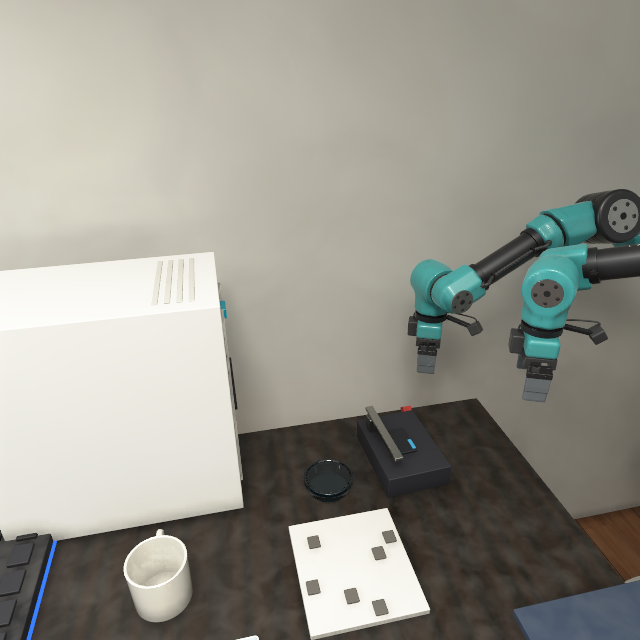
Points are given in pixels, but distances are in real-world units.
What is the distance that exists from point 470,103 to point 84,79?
80.7 cm

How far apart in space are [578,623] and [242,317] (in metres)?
0.906

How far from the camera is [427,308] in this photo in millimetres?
1145

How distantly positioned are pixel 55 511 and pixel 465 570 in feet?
2.467

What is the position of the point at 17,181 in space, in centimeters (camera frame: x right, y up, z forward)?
(-60.8, 27.9, 107.0)

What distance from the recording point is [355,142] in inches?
46.36

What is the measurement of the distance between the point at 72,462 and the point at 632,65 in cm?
146.2

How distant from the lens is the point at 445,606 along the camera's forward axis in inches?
34.92

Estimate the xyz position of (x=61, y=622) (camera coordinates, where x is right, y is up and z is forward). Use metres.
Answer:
(-0.425, -0.497, 0.874)

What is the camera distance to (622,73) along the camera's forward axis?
1236mm

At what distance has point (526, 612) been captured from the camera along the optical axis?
861 millimetres

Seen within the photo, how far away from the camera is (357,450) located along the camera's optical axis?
48.29 inches

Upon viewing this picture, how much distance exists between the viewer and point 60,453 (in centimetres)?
92.5

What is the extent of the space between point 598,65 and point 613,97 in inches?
3.57

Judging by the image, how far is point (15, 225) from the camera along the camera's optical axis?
1107 millimetres

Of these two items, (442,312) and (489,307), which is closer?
(442,312)

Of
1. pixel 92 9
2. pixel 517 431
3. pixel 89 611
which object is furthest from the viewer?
pixel 517 431

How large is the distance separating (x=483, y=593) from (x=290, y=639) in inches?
13.14

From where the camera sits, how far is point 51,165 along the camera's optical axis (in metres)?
1.070

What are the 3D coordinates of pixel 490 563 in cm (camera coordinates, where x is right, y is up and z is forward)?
(30.7, -43.8, 95.8)

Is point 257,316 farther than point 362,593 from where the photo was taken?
Yes

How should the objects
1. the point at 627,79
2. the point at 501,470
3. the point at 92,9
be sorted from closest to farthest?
the point at 92,9
the point at 501,470
the point at 627,79

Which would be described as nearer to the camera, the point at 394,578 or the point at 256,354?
the point at 394,578
